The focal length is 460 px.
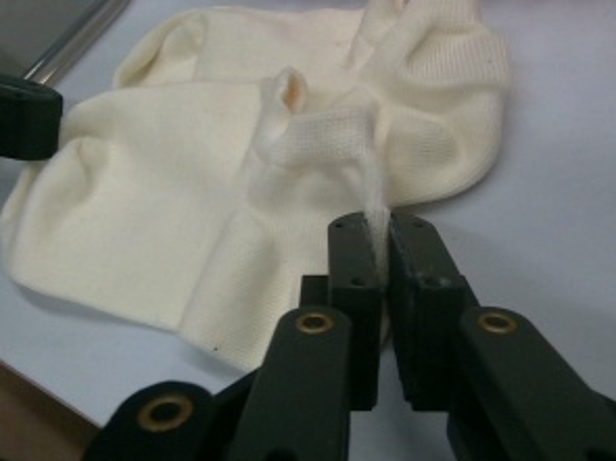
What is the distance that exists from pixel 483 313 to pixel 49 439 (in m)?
0.116

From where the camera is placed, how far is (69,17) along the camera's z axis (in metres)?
0.247

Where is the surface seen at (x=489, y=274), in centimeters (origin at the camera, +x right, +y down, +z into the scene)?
(4.4, 1.1, 10.6)

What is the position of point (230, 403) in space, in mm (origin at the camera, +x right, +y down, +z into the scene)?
(-10, 23, 62)

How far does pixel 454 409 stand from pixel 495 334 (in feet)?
0.053

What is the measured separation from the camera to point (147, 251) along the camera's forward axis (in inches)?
5.14

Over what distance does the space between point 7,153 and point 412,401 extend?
15.8 centimetres

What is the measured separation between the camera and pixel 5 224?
0.161m

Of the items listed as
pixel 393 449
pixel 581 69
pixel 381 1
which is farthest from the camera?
pixel 381 1

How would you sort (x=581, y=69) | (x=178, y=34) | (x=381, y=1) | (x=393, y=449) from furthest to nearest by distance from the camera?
1. (x=178, y=34)
2. (x=381, y=1)
3. (x=581, y=69)
4. (x=393, y=449)

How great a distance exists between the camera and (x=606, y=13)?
0.134 metres

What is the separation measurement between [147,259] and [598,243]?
115mm

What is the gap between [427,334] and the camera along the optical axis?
2.82 inches

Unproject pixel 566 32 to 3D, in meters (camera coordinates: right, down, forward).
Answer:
(0.082, -0.063, 0.136)

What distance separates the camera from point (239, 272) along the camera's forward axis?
0.332 feet

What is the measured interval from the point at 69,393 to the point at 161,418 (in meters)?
0.090

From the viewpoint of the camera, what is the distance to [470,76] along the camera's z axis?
0.354 ft

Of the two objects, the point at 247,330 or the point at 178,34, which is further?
the point at 178,34

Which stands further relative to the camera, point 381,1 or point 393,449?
point 381,1

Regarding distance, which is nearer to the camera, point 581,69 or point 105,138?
point 581,69

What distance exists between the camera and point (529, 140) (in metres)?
0.119

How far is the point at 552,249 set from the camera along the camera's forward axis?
103 mm

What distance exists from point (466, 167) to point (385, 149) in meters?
0.020
